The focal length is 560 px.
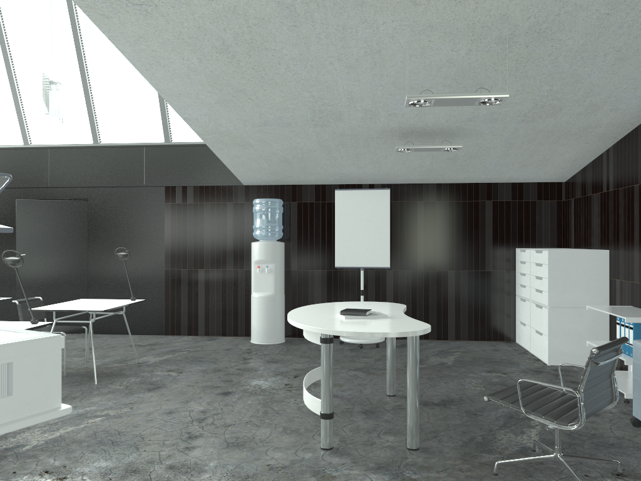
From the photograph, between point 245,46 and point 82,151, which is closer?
point 245,46

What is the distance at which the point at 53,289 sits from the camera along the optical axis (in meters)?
7.43

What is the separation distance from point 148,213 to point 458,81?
472cm

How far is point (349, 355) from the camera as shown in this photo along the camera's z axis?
610 cm

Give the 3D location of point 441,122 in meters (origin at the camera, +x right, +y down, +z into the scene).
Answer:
(1.08, -1.05, 4.95)

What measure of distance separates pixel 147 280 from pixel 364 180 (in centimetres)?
316

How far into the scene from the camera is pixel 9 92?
7370 millimetres

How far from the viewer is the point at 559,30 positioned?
3.42 m

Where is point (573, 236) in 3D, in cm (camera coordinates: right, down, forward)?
(298, -5, 653)

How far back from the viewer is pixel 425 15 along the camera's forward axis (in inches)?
130

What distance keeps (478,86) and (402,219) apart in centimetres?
296

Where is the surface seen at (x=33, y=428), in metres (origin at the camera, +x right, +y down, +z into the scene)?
(-1.94, 1.26, 3.75)

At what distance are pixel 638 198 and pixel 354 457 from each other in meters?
3.52

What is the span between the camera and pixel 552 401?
3.03m

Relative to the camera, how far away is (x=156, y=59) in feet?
12.7

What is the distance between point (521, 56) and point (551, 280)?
2637mm

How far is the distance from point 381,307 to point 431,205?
2.99 meters

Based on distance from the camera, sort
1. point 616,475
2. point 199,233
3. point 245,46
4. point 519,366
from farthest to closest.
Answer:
point 199,233 > point 519,366 > point 245,46 > point 616,475

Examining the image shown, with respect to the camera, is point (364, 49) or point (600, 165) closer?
point (364, 49)

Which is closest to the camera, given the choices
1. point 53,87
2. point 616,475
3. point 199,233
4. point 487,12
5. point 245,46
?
point 616,475

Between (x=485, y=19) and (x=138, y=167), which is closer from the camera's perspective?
(x=485, y=19)

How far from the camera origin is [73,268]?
749cm

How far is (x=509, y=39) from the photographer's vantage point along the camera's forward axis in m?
3.54
